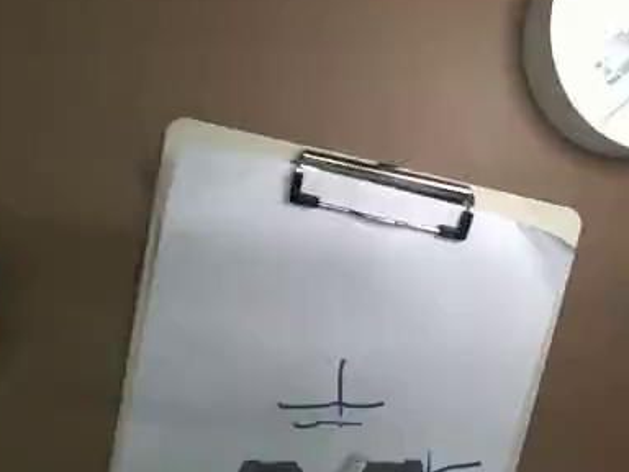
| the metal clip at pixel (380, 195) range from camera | 33 centimetres |
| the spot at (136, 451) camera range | 34 centimetres |
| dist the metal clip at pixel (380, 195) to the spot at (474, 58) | 9 centimetres |
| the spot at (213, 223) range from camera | 33 centimetres |
